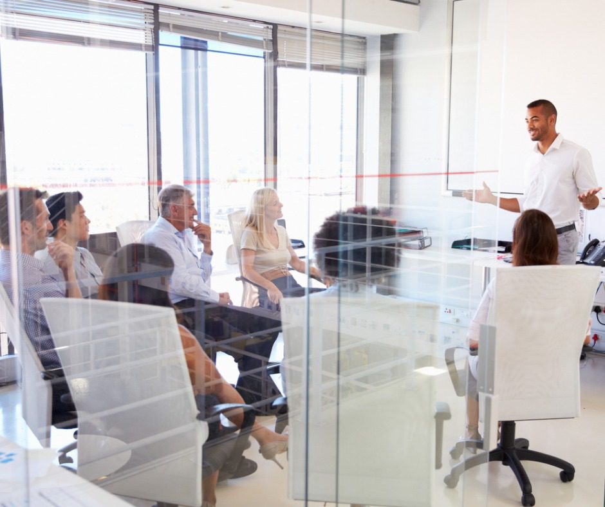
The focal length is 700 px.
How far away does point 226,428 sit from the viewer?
1.45 m

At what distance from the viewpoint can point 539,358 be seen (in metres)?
2.38

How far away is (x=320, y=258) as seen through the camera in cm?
129

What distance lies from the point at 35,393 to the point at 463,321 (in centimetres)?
109

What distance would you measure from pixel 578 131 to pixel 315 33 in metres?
3.26

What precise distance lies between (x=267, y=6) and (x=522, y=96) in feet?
10.8

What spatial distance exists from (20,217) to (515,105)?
11.4ft

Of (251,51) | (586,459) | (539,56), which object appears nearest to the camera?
(251,51)

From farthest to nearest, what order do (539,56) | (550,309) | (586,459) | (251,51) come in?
(539,56) > (586,459) > (550,309) > (251,51)

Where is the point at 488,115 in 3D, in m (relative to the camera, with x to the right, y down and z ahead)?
(0.39, -0.29, 1.48)

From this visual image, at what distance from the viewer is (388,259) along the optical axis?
133 cm

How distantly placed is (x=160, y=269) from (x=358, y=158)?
19.9 inches

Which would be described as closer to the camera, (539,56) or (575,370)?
(575,370)

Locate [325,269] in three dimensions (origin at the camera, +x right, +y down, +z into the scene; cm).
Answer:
(4, 3, 128)

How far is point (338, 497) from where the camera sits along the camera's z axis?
1.35 metres

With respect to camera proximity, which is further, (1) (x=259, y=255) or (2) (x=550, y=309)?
(2) (x=550, y=309)

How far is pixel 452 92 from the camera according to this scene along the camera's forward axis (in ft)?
4.56

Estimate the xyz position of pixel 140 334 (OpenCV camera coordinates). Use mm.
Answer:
(-343, 172, 1489)

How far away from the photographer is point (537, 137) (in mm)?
3604

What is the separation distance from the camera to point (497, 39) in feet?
4.83

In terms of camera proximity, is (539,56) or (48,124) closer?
(48,124)

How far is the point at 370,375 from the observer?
1355 mm

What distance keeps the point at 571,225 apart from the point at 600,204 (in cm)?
67
